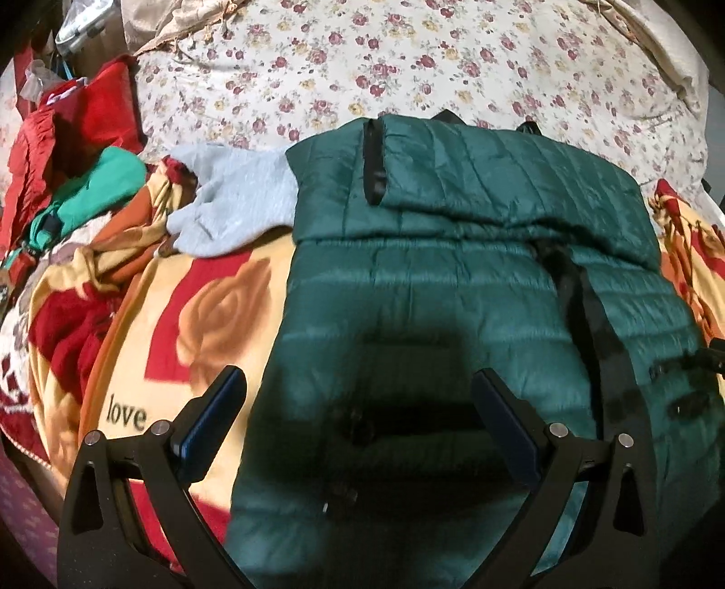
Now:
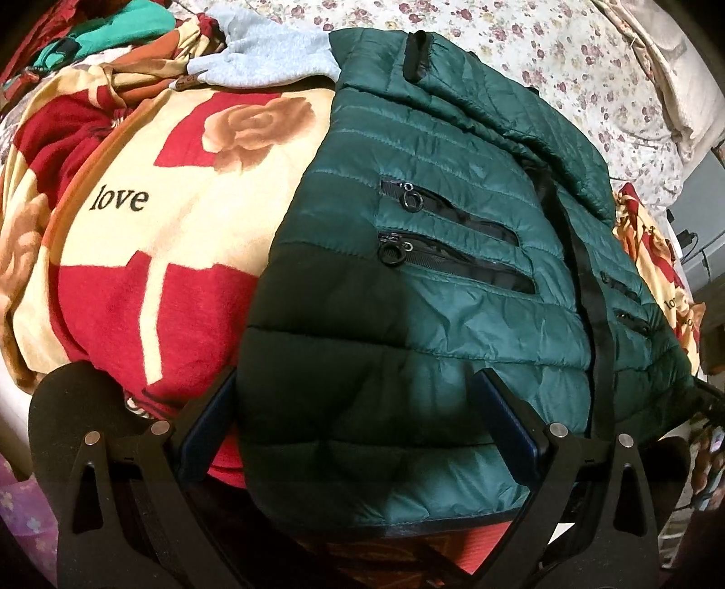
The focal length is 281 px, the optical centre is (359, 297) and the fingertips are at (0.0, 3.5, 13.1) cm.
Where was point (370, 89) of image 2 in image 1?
[328, 235]
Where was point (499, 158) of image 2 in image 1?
[502, 270]
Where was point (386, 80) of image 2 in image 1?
[342, 217]
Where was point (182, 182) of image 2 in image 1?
[168, 401]
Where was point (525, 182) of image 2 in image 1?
[542, 290]
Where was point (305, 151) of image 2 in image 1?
[253, 377]
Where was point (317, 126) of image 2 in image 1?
[270, 322]
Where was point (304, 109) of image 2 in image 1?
[264, 284]
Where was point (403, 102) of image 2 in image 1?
[370, 237]
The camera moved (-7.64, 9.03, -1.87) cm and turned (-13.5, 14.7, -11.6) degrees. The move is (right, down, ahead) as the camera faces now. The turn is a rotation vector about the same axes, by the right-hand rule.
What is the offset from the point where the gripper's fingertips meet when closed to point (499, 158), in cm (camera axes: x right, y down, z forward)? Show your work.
Match in image 1: (502, 270)
Lens distortion: too large to triangulate
Depth by eye ≈ 23.9 cm
Right of the camera ≈ 14.5 cm
Down from the camera ≈ -14.5 cm
From the fingertips = (right, down, depth) − fingertips = (14.5, -14.5, 23.9) − (0.0, 3.5, 13.1) = (14.5, -18.0, 10.8) cm
Between the fingers? no
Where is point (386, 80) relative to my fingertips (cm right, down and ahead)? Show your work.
Match in image 1: (342, 217)
Lens distortion: too large to triangulate
Depth by eye ≈ 22.0 cm
Right of the camera ≈ 2.8 cm
Down from the camera ≈ -21.9 cm
From the fingertips = (right, down, depth) − fingertips = (2.8, -21.9, 22.0) − (0.0, 3.5, 13.1) = (2.8, -25.4, 8.9) cm
Between the fingers? no
